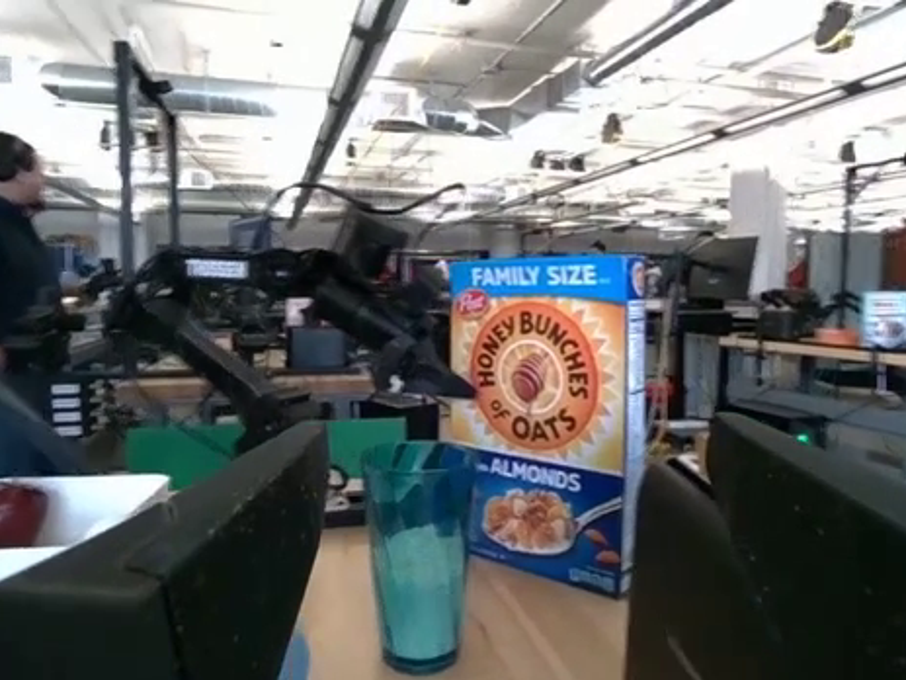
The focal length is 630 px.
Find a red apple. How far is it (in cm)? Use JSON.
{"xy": [4, 516], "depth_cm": 60.6}
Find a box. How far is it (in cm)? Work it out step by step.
Pixel: (547, 342)
Edge pixels: (547, 258), (547, 577)
Size in pixels = 577 - 258 = 319 px
True size ≈ 30.5 cm
Distance from the camera = focal length · true size / size in pixels = 630 · 30.5 / 319 = 60.2 cm
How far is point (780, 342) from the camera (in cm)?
336.5
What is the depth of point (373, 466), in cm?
48.4
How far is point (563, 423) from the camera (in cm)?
59.1
